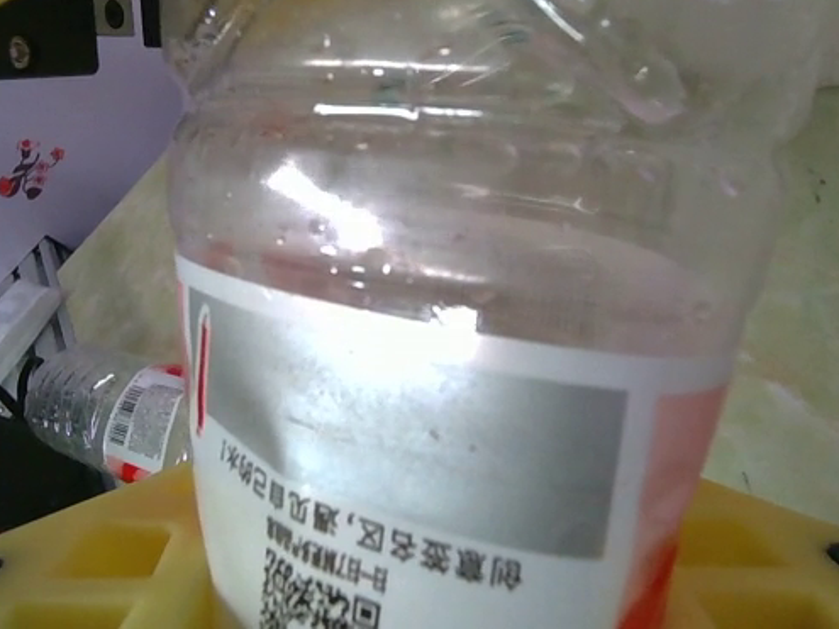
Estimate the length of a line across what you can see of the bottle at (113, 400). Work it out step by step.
True size ≈ 5.9 cm
Edge pixels: (96, 467), (125, 354)
Size in the image = √((125 − 96)² + (467 − 354)²) = 117 px
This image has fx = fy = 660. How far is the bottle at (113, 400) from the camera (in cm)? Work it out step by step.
Distance = focal length × true size ÷ size in the image = 660 × 5.9 ÷ 117 = 33.3 cm
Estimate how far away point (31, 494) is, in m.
0.372
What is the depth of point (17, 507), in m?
0.367
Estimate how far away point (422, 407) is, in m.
0.045
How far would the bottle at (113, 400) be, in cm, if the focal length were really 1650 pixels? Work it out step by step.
Distance = focal length × true size ÷ size in the image = 1650 × 5.9 ÷ 117 = 83.2 cm
